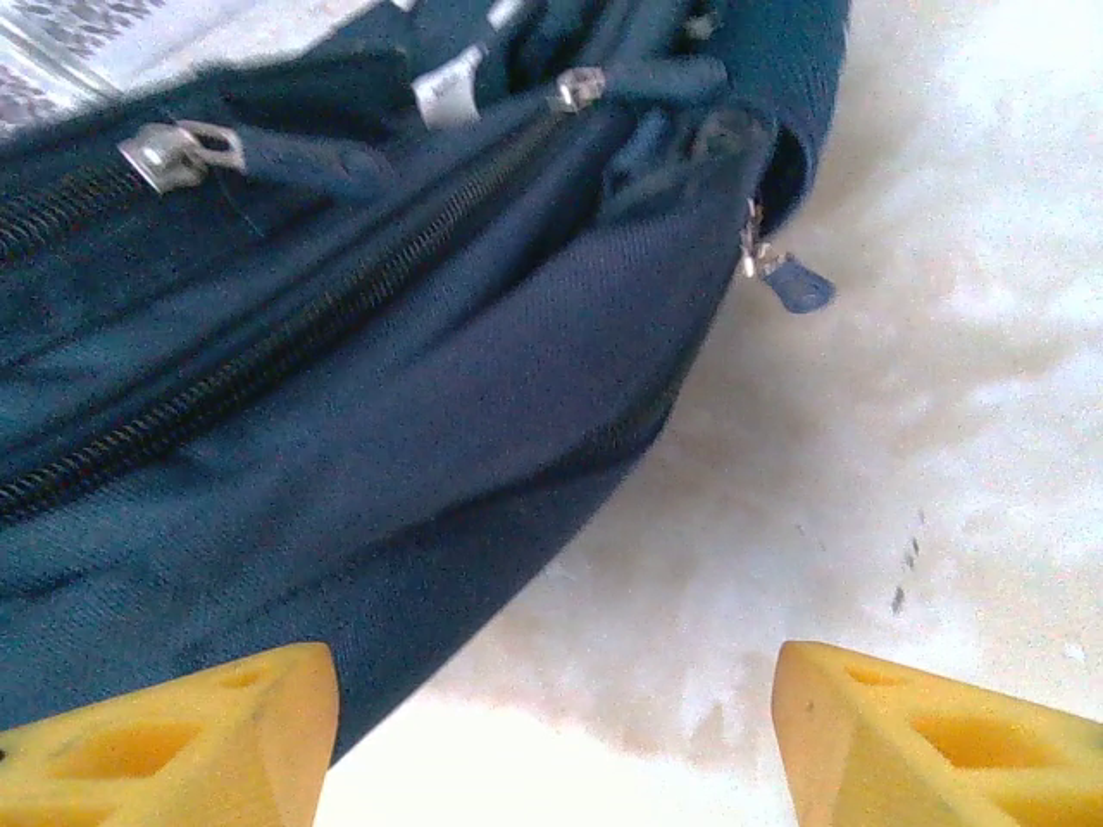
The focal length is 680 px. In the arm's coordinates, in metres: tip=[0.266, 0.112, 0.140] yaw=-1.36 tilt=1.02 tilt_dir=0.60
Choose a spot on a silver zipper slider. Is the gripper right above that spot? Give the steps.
Silver zipper slider: pixel (174, 155)
Spot straight below the gripper: (792, 713)
Offset right in the picture ≈ -0.076 m
Offset up in the picture ≈ 0.110 m
Picture right, in the arm's axes = (cos(yaw), sin(yaw)) = (cos(-1.36), sin(-1.36)) = (0.209, -0.978)
Picture up, in the arm's axes = (-sin(yaw), cos(yaw)) = (0.978, 0.209)
Move = offset right × picture right + offset up × picture up = -0.076 × (0.209, -0.978) + 0.110 × (0.978, 0.209) = (0.092, 0.097) m
Target = tip + move = (0.266, 0.112) + (0.092, 0.097) = (0.358, 0.209) m
Distance to move = √(0.092² + 0.097²) = 0.134 m
Lined up (within 0.02 m)? 0.134 ≥ 0.02, so no
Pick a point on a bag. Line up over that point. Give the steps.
Bag: pixel (357, 309)
Spot straight below the gripper: (792, 713)
Offset right in the picture ≈ -0.047 m
Offset up in the picture ≈ 0.078 m
Picture right, in the arm's axes = (cos(yaw), sin(yaw)) = (cos(-1.36), sin(-1.36)) = (0.209, -0.978)
Picture up, in the arm's axes = (-sin(yaw), cos(yaw)) = (0.978, 0.209)
Move = offset right × picture right + offset up × picture up = -0.047 × (0.209, -0.978) + 0.078 × (0.978, 0.209) = (0.066, 0.062) m
Target = tip + move = (0.266, 0.112) + (0.066, 0.062) = (0.332, 0.174) m
Distance to move = √(0.066² + 0.062²) = 0.091 m
Lined up already (within 0.02 m)? 0.091 ≥ 0.02, so no
